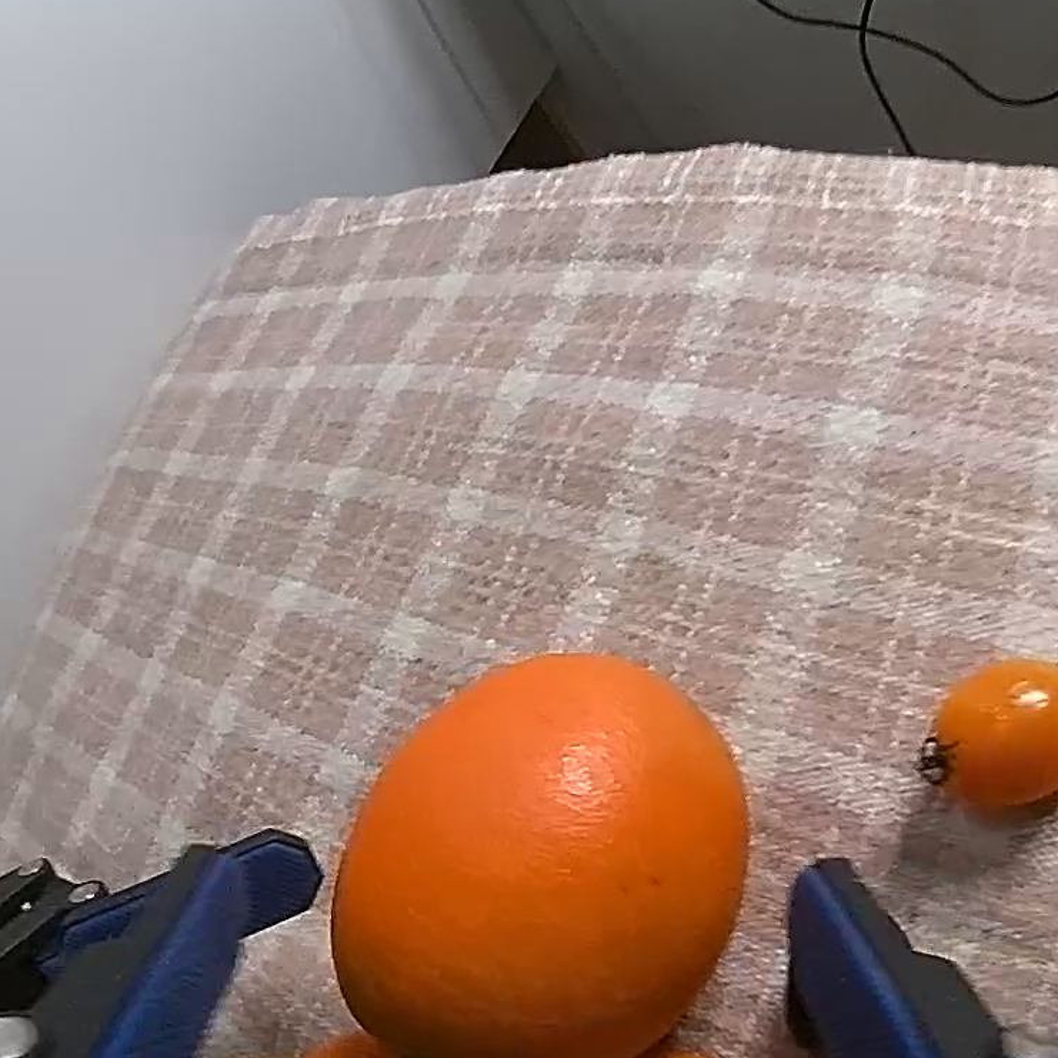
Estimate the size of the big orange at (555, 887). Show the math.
Actual size ≈ 6.1 cm
Edges: (396, 751), (690, 1002)
Apparent size = √((690 − 396)² + (1002 − 751)²) = 387 px
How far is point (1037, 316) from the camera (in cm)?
16.8
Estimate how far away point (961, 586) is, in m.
0.158
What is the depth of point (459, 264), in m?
0.279
